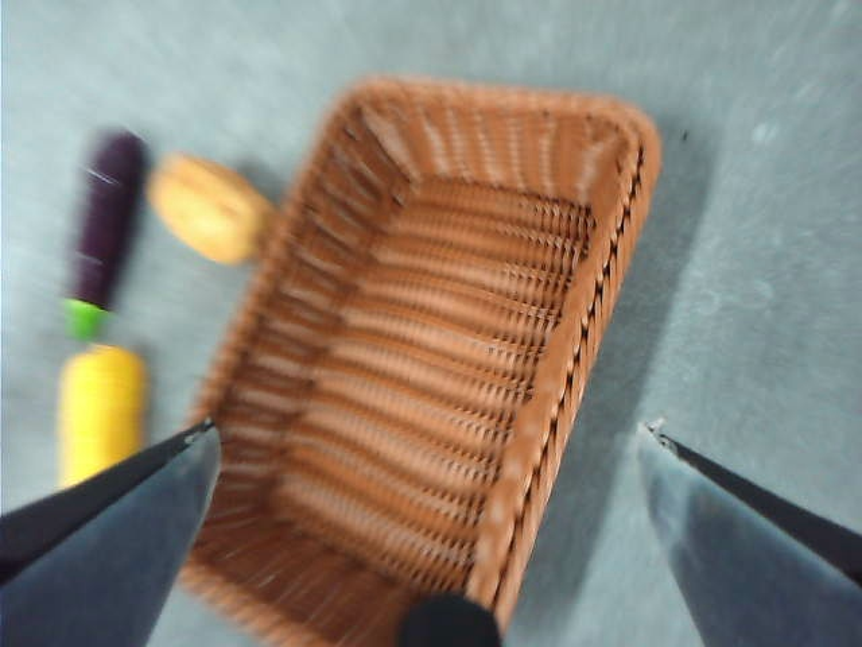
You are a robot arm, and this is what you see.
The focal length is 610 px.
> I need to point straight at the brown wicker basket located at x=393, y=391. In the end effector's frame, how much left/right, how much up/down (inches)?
1.1 inches left; 3.6 inches down
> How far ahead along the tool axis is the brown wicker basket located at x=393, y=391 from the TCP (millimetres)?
196 millimetres
